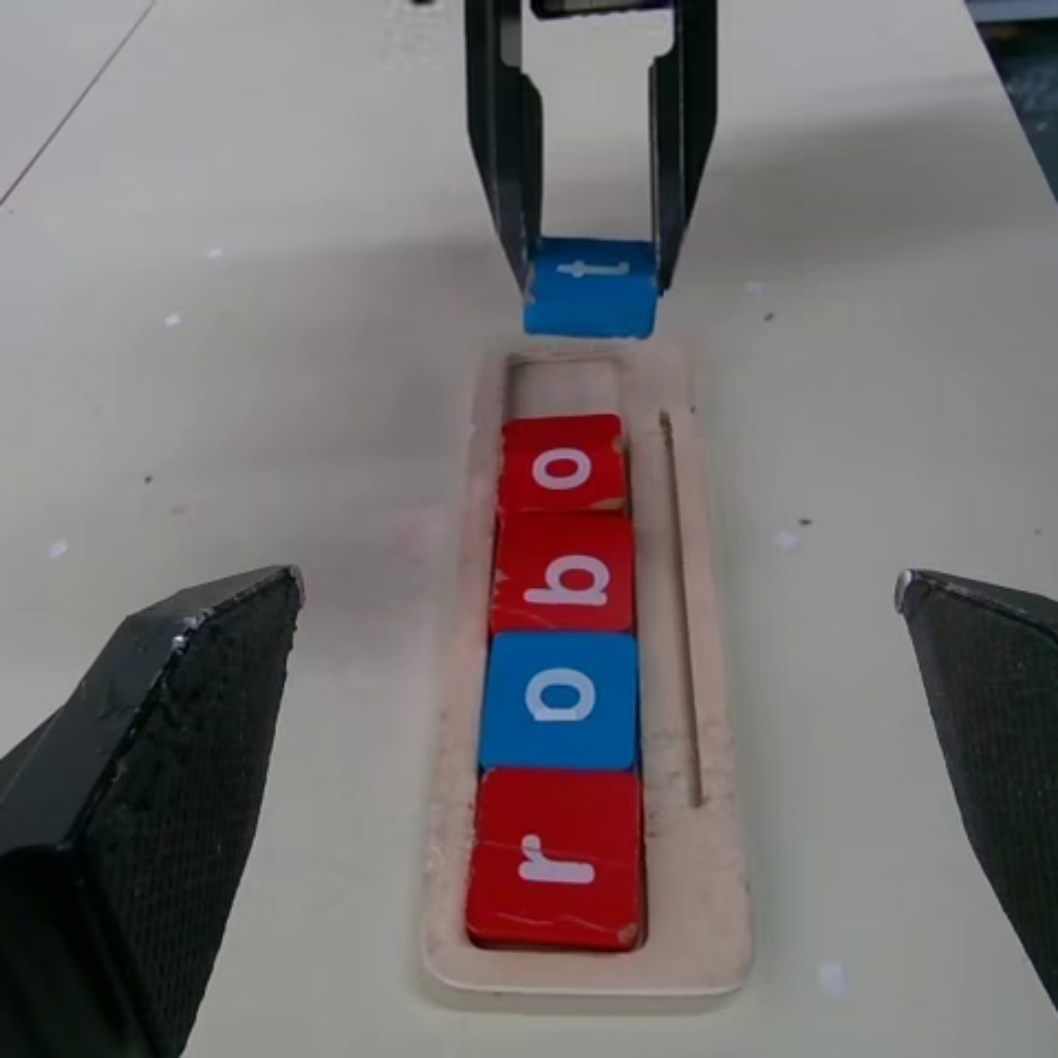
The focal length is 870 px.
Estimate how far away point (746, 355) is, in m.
0.238
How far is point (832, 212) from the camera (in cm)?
27.4
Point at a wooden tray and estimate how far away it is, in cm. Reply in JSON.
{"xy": [695, 953], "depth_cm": 14.6}
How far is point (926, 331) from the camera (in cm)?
23.8
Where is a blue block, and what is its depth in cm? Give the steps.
Pixel: (563, 688)
Opposite edges: (486, 702), (635, 702)
Span in pixels = 635 - 486 = 149 px
Real span ≈ 2.9 cm
Distance = focal length × real span / span in pixels = 870 × 2.9 / 149 = 16.9 cm
